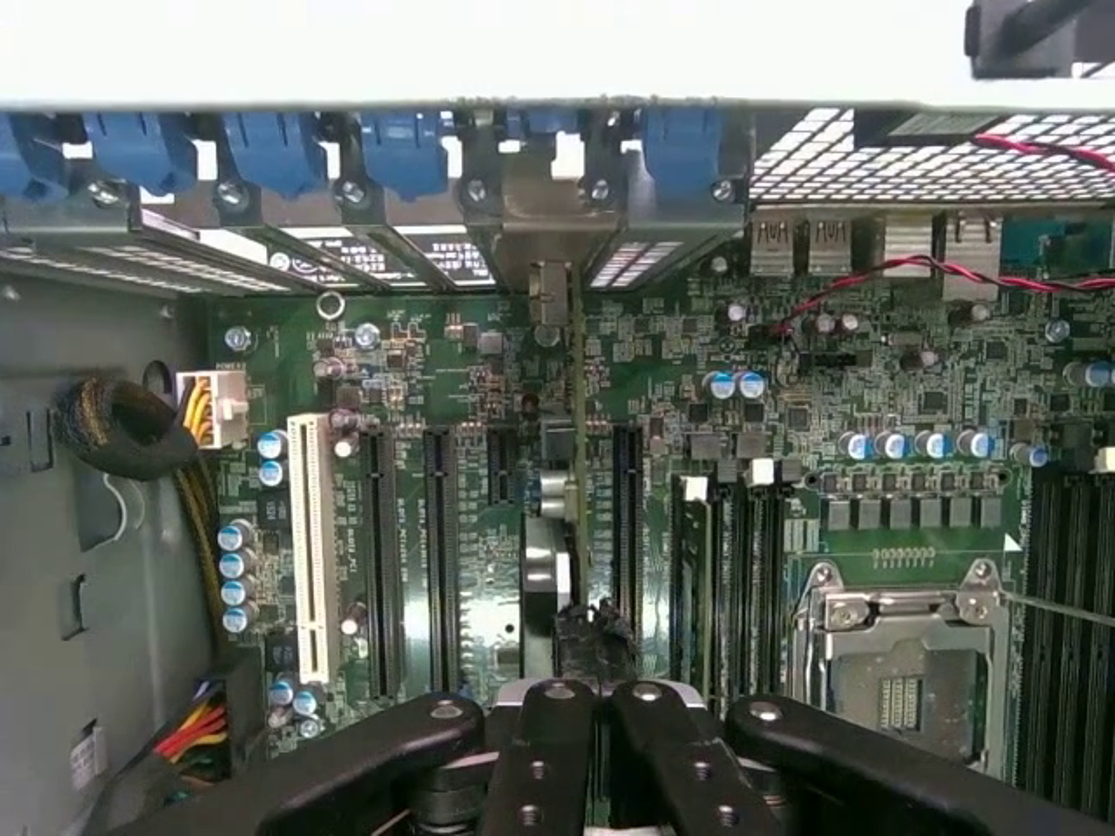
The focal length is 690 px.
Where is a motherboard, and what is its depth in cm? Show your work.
Location: (795, 504)
Opposite edges: (219, 488), (1032, 515)
Span in the image = sqrt((1032 - 219)^2 + (515 - 488)^2) = 813 px
Physical span: about 27.4 cm
Distance from the camera = focal length * physical span / span in the image = 690 * 27.4 / 813 = 23.3 cm
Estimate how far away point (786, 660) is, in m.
0.23
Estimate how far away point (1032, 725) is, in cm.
23.8
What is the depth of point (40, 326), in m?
0.16
